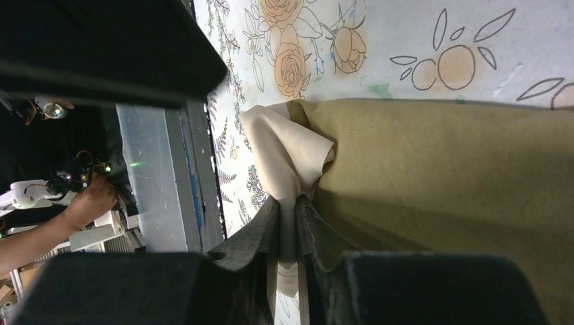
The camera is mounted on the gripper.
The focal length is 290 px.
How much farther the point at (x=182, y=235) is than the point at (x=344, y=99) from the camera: 26.1 centimetres.
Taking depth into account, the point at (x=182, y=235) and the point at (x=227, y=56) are 26.7 centimetres apart.
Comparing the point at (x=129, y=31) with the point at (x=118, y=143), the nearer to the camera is the point at (x=129, y=31).
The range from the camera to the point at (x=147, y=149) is 46.7 centimetres.
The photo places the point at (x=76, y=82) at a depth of 6.9 centimetres.
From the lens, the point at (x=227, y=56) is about 20.0 centimetres away.
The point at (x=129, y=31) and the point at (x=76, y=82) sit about 1.8 centimetres from each other.
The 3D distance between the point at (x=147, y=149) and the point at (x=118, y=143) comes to 40.6 centimetres.
